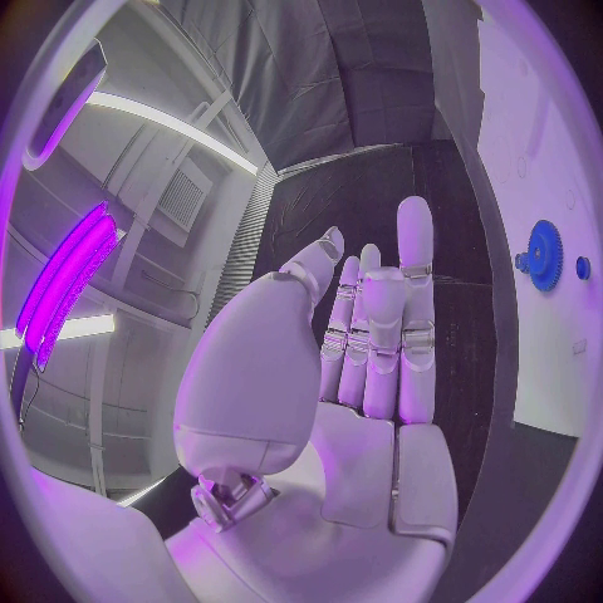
From the lens, the spot at x=249, y=142 is about 6.3 feet away.
From the viewpoint of this photo, the spot at x=344, y=168 is 3.3 feet away.
Between the spot at x=377, y=197 and the spot at x=259, y=173, the one that comes first in depth is the spot at x=377, y=197.
A straight line from the spot at x=224, y=150 to the spot at x=302, y=122 would be 2.6 feet long.
From the viewpoint, the spot at x=224, y=150 is farther than the spot at x=302, y=122 by approximately 1.0 feet.
The distance from the camera to the spot at x=260, y=163 is 5.2 feet.
